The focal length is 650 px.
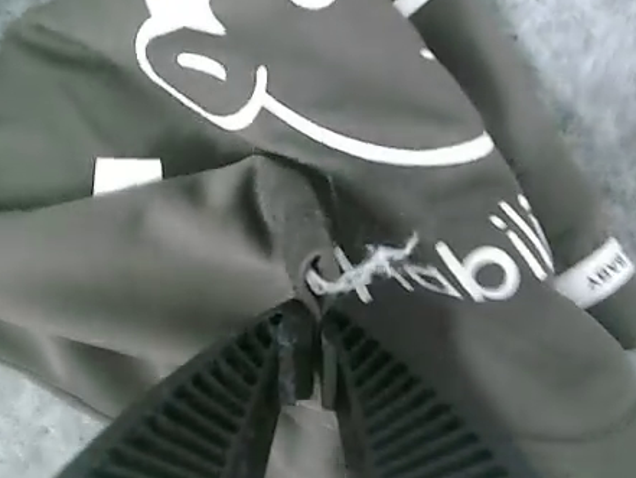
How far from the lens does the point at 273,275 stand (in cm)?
14.7

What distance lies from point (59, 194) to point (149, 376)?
4.7 centimetres

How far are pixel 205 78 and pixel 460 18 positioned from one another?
0.199 feet

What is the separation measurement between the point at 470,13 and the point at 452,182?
4.4cm

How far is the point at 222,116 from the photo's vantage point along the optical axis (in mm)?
140

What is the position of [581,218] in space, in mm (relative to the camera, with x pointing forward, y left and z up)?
(152, -63, 5)

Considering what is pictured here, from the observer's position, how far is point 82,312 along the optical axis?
0.146 metres

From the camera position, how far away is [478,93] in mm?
149

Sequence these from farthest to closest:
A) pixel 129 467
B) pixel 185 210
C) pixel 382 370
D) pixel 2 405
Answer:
pixel 2 405 > pixel 185 210 > pixel 382 370 > pixel 129 467

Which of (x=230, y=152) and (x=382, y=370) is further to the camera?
(x=230, y=152)

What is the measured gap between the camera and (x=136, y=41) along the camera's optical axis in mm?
141

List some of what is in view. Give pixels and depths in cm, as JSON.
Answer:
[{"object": "black shirt", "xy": [316, 142], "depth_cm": 13.6}]

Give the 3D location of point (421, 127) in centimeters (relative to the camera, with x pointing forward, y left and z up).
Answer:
(13.4, -2.2, 2.3)

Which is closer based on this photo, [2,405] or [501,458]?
[501,458]

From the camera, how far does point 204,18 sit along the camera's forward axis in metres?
0.135

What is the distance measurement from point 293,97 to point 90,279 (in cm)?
5.9

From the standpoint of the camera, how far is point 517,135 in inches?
5.89

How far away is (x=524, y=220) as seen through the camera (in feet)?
0.460
